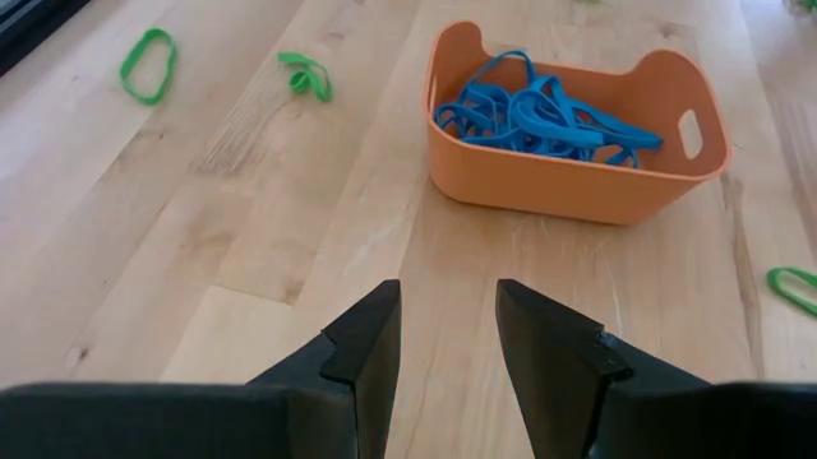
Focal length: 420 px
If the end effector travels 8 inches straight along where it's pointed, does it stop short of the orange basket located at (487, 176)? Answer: no
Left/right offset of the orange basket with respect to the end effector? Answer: right: 1 inch
